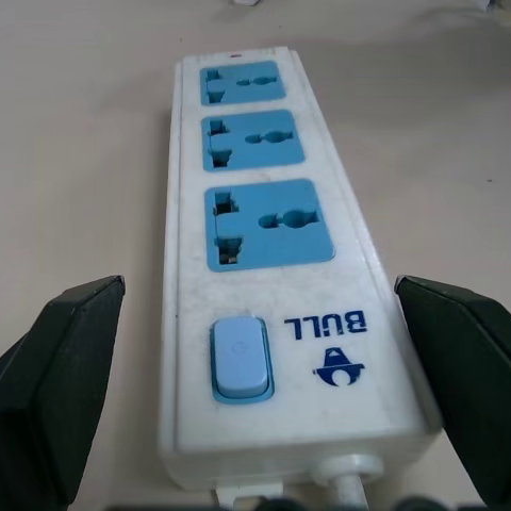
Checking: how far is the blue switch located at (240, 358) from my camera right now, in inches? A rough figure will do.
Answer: Approx. 3 in.
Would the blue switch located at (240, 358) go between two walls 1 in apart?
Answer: Yep.
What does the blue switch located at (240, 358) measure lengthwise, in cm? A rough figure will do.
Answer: Approx. 2 cm.
